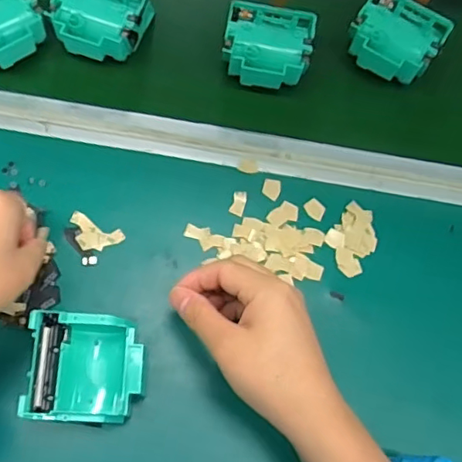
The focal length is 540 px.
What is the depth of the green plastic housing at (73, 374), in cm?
39.0
